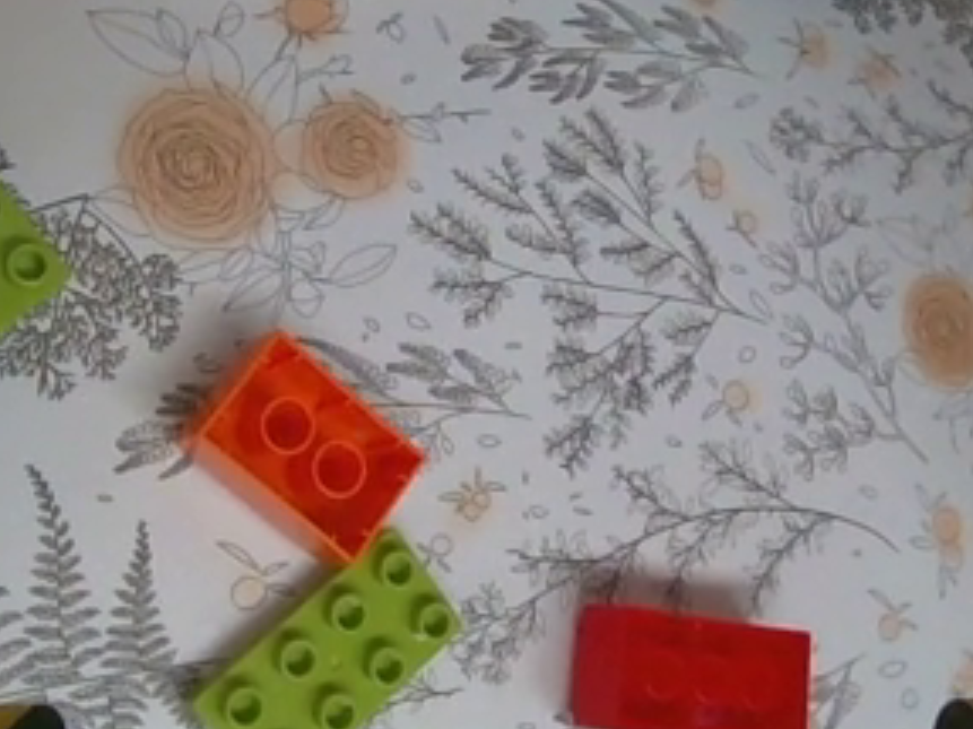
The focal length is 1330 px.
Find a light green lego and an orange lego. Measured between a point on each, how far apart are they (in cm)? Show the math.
Light green lego: at (323, 669), depth ≈ 30.6 cm
Orange lego: at (303, 449), depth ≈ 30.2 cm
Difference in the image plane ≈ 5.2 cm
Depth difference = 30.6 − 30.2 = 0.4 cm
Distance = √(difference in the image plane² + depth difference²) = √(5.2² + 0.4²) = 5.2 cm
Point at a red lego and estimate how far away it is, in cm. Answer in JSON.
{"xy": [679, 676], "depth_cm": 33.8}
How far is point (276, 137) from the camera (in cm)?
33.7
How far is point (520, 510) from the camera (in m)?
0.351
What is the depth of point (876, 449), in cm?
41.9
